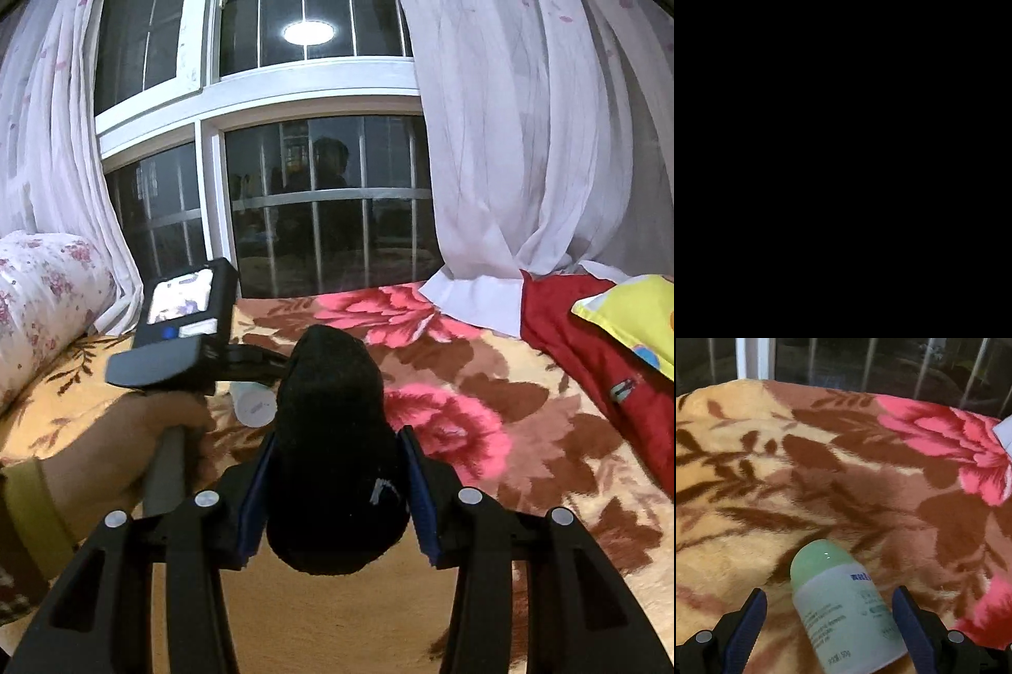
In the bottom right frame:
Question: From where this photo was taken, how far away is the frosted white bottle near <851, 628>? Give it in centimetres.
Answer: About 9.7 centimeters.

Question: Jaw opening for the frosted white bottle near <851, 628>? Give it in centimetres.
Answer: Around 4.1 centimeters across.

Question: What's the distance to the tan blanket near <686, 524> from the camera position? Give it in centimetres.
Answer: Its depth is about 16.6 centimeters.

